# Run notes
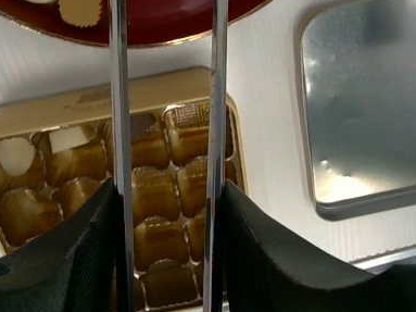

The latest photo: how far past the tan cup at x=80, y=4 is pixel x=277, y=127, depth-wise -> Approximately 8.5 centimeters
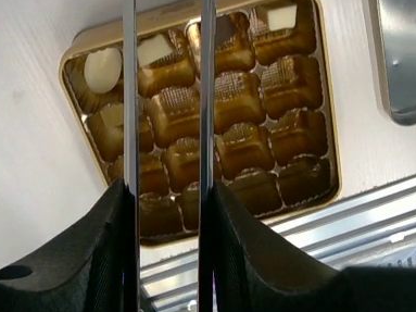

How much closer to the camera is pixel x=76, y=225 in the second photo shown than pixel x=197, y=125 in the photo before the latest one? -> 20.8 centimeters
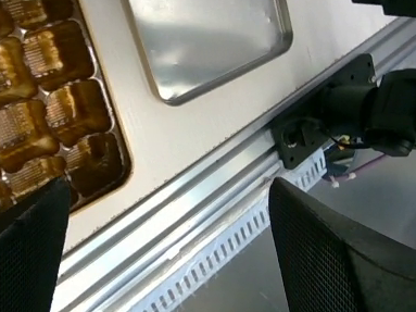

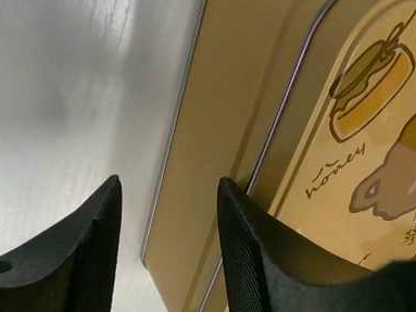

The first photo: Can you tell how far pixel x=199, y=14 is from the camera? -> Approximately 28.5 centimeters
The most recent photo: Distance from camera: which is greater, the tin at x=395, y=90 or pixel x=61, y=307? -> The tin at x=395, y=90
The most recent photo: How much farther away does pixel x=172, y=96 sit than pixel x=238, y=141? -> Approximately 2.8 centimeters
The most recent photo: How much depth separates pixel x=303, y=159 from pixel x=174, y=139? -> Approximately 5.6 centimeters
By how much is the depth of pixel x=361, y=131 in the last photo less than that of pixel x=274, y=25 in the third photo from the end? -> 16.5 centimeters
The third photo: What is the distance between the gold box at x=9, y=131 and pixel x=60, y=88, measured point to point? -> Approximately 4.8 centimeters
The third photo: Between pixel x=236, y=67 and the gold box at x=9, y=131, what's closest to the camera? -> The gold box at x=9, y=131
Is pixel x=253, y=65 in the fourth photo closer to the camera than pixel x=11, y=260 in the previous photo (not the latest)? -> No
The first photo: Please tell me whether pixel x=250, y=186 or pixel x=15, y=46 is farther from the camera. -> Pixel x=250, y=186
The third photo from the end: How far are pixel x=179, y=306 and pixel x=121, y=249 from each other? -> Approximately 41.2 centimeters
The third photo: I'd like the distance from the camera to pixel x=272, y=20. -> Approximately 47.4 centimeters
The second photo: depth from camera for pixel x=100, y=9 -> Approximately 31.4 centimeters
